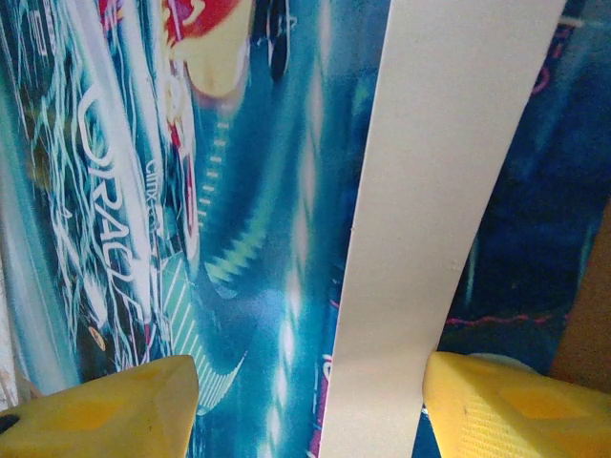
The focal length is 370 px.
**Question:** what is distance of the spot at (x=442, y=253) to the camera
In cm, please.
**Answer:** 8.5 cm

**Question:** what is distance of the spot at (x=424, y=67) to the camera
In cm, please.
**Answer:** 7.8 cm

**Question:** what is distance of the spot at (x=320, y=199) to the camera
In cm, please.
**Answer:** 10.0 cm

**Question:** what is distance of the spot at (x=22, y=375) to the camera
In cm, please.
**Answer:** 27.3 cm

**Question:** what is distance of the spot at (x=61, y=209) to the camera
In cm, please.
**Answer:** 18.4 cm

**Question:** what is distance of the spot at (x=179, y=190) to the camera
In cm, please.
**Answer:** 13.1 cm

